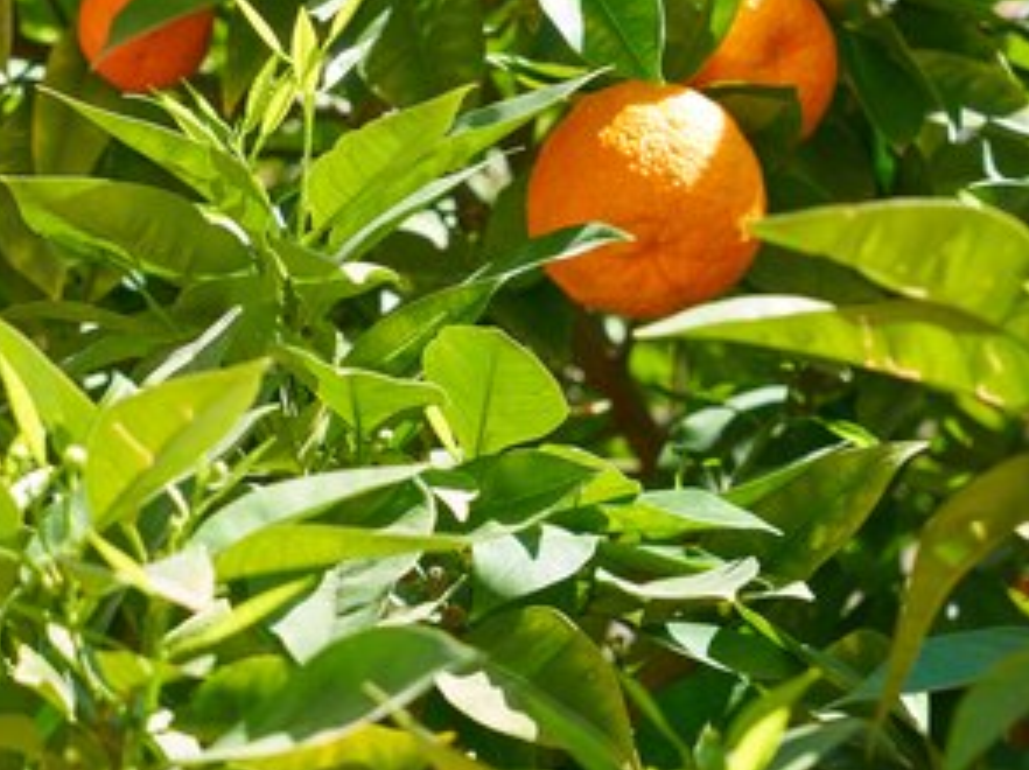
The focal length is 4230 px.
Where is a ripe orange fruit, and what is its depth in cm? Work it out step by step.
Position in the image: (649, 197)
Opposite edges: (610, 89), (687, 306)
Size in pixels = √((687 − 610)² + (306 − 89)²) = 230 px
True size ≈ 7.5 cm
Distance from the camera = focal length × true size ÷ size in pixels = 4230 × 7.5 ÷ 230 = 137.9 cm
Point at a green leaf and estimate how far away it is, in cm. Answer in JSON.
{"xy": [880, 344], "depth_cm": 107.5}
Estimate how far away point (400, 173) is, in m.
1.241
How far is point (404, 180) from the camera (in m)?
1.243
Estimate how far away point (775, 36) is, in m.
1.478
